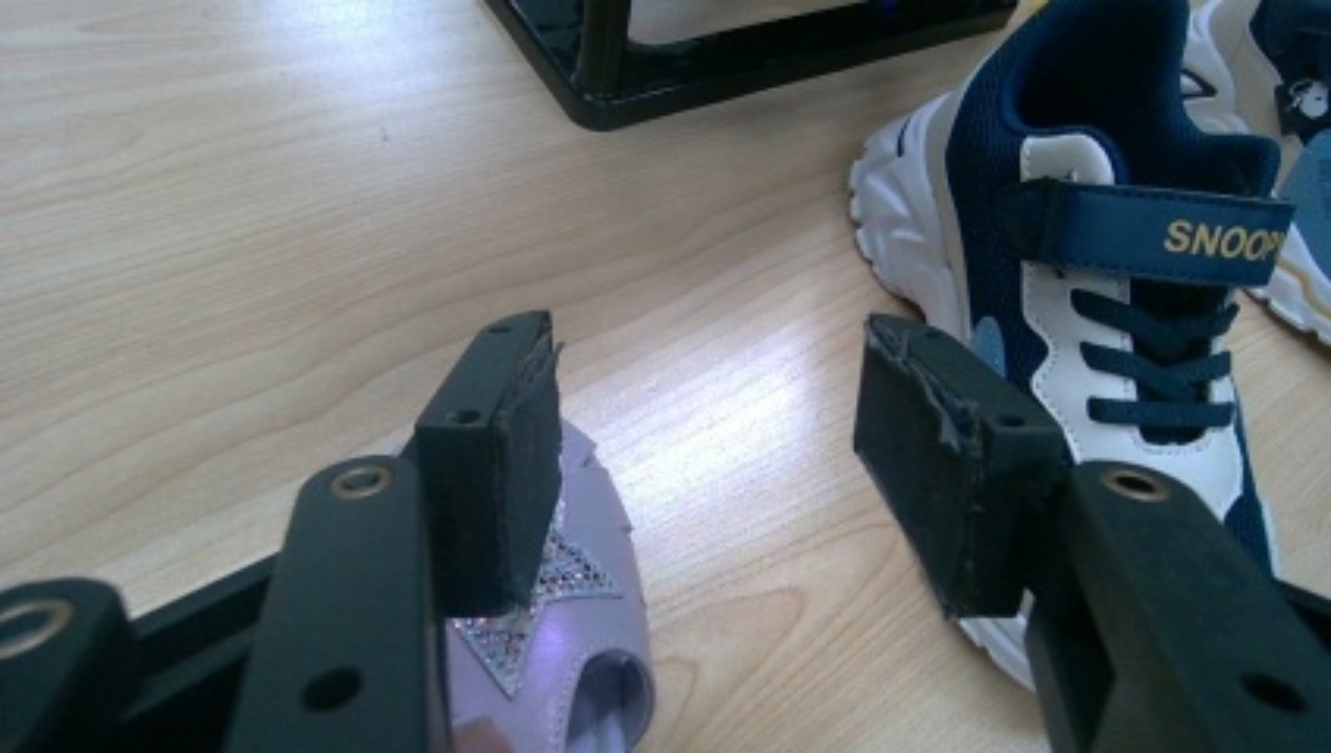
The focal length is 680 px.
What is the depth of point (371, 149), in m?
0.244
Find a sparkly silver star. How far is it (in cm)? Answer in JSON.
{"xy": [569, 578], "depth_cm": 13.5}
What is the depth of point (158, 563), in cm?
16.5
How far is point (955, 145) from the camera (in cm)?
21.1
